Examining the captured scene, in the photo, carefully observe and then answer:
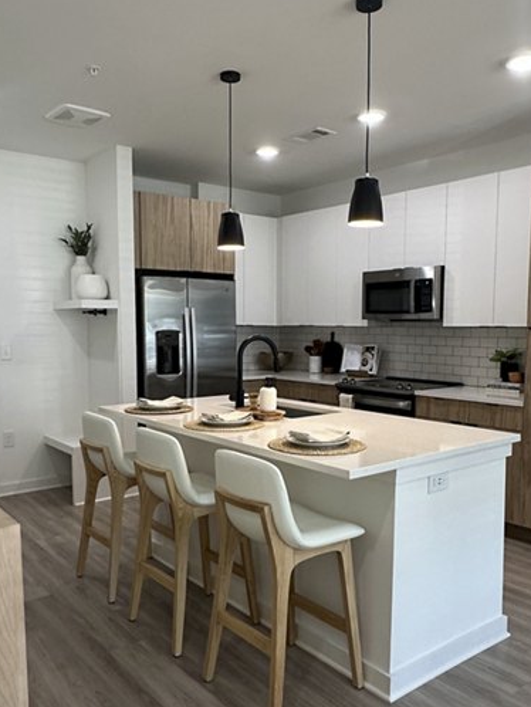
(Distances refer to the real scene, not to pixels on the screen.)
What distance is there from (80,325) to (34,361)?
0.50m

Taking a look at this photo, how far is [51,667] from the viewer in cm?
246

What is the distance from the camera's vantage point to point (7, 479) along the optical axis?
5.03 meters

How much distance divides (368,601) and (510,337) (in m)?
2.95

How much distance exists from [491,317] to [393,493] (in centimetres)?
253

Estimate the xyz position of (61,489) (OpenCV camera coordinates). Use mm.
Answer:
(-1732, 1160, 5182)

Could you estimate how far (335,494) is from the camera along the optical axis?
8.19ft

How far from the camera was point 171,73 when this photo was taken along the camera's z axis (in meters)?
3.34

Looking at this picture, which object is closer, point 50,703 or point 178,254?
point 50,703

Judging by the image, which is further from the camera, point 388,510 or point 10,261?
point 10,261

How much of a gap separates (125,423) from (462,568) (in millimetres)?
3115

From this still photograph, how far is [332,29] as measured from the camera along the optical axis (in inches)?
112

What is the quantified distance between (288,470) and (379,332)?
122 inches

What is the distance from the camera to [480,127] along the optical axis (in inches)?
169

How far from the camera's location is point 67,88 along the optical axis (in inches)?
141

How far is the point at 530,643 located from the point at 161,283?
361 centimetres

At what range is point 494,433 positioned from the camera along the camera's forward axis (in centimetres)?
266

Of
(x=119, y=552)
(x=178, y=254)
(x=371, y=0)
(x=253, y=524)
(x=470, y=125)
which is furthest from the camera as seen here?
(x=178, y=254)

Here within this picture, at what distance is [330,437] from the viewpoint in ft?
7.88

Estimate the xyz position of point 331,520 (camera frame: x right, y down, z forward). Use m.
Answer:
(0.26, 0.65, 2.34)

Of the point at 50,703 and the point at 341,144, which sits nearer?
the point at 50,703

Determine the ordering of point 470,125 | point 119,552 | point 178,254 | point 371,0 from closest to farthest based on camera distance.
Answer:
point 371,0, point 119,552, point 470,125, point 178,254

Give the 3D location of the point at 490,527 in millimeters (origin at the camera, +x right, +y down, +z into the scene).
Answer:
(971, 753, 2603)
